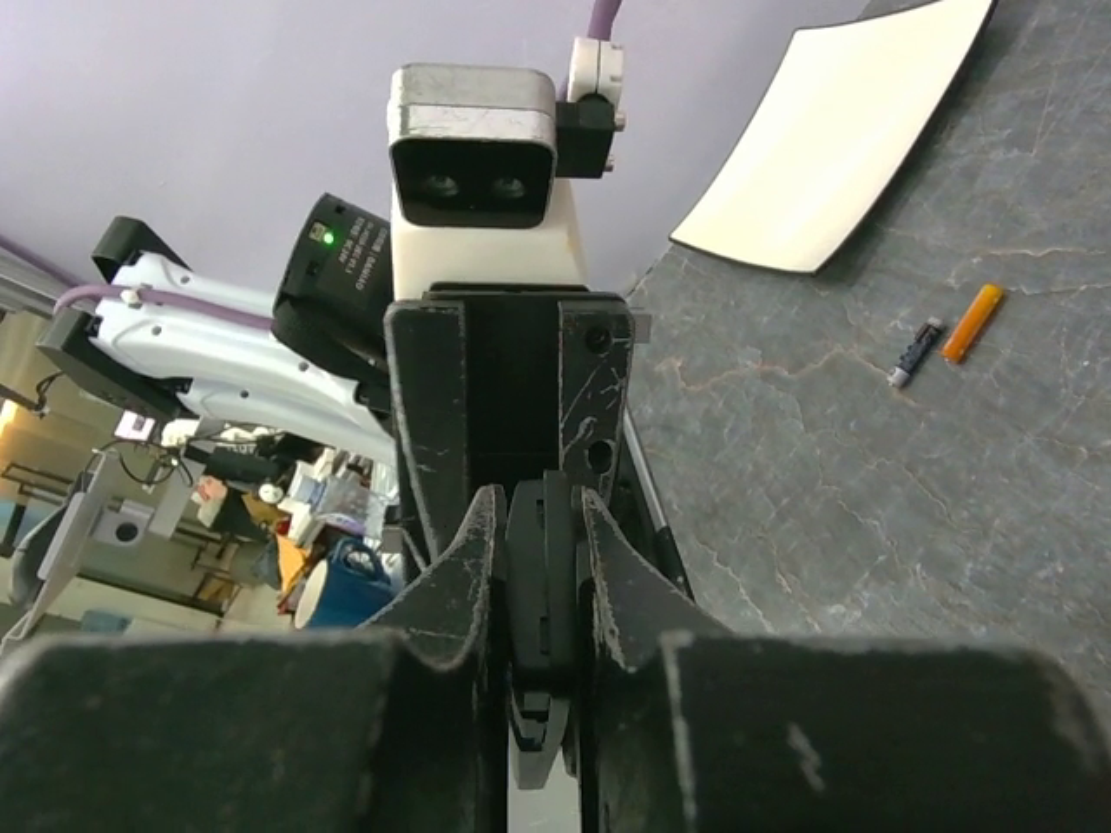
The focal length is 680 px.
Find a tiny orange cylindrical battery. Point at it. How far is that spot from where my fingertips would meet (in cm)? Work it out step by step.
Where the fingertips would meet: at (542, 500), depth ≈ 14.9 cm
Tiny orange cylindrical battery: at (990, 295), depth ≈ 34.9 cm
Ahead = object depth - fingertip depth = 34.9 - 14.9 = 20.0 cm
Right of the fingertips ≈ 23.0 cm
Down from the fingertips ≈ -8.1 cm
Straight-line distance = √(ahead² + right² + down²) = √(20.0² + 23.0² + (-8.1)²) = 31.5 cm
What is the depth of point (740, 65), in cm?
63.4
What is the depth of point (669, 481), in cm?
52.2
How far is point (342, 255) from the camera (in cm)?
26.3
